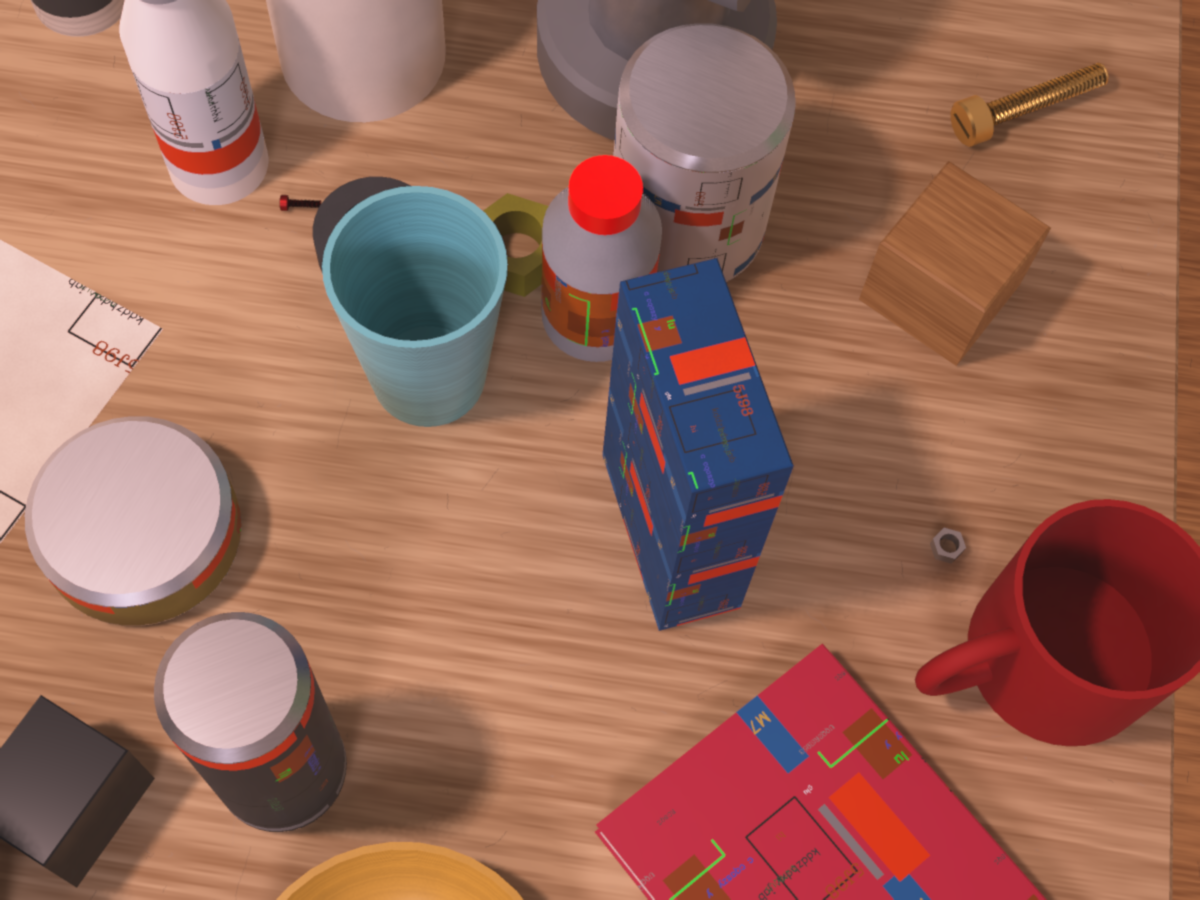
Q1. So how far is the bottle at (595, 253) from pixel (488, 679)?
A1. 18.4cm

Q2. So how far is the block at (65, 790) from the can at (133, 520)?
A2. 11.7cm

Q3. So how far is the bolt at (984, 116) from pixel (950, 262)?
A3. 10.9cm

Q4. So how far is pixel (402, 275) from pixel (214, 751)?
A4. 25.0cm

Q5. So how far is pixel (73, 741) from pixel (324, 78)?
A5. 32.8cm

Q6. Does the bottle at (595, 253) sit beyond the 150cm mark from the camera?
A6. Nope

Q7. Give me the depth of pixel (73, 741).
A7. 65.0cm

